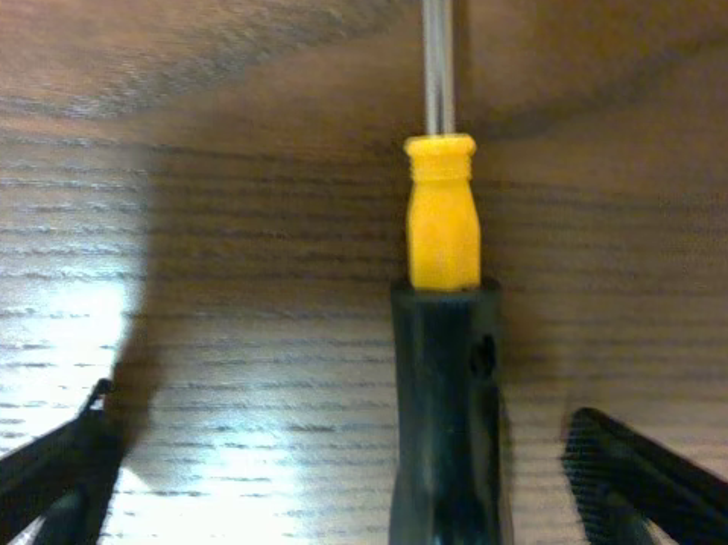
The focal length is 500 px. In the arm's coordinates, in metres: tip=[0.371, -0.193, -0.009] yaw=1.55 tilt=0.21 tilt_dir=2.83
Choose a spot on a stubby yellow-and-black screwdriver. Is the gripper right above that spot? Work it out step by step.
Stubby yellow-and-black screwdriver: at (444, 513)
Spot straight below the gripper: (335, 442)
Error right in the image ~ 0.017 m
Error up in the image ~ -0.002 m
Image right, in the arm's axes = (cos(yaw), sin(yaw)) = (cos(1.55), sin(1.55)) = (0.021, 1.000)
Image up, in the arm's axes = (-sin(yaw), cos(yaw)) = (-1.000, 0.021)
Move = error right * image right + error up * image up = 0.017 * (0.021, 1.000) + (-0.002) * (-1.000, 0.021) = (0.002, 0.017) m
Goal = tip + move = (0.371, -0.193) + (0.002, 0.017) = (0.373, -0.176) m
Distance to move = sqrt(0.002**2 + 0.017**2) = 0.017 m
Lined up (within 0.02 m)? 0.017 < 0.02, so yes
